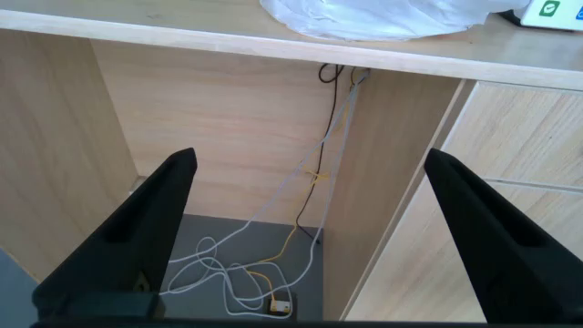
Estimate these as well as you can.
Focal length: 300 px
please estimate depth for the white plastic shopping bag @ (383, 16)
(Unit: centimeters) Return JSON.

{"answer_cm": 28.8}

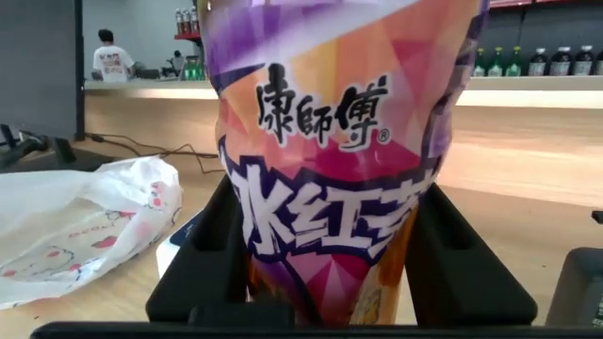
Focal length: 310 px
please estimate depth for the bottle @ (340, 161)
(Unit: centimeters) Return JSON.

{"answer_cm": 6.4}

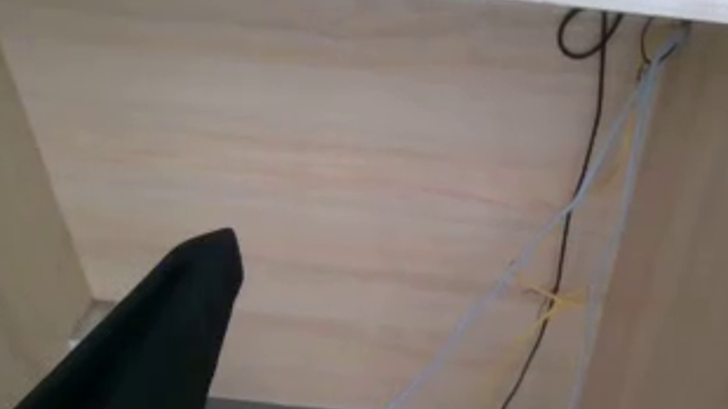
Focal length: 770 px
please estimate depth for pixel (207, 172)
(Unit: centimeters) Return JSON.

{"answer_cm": 103.1}

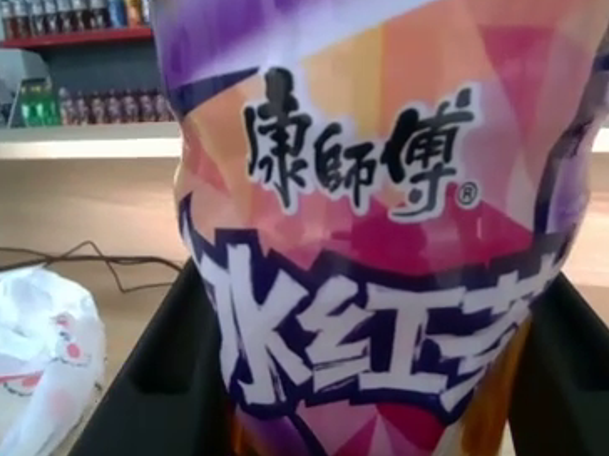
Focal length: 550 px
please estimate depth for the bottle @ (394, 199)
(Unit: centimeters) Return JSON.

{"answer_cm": 6.3}

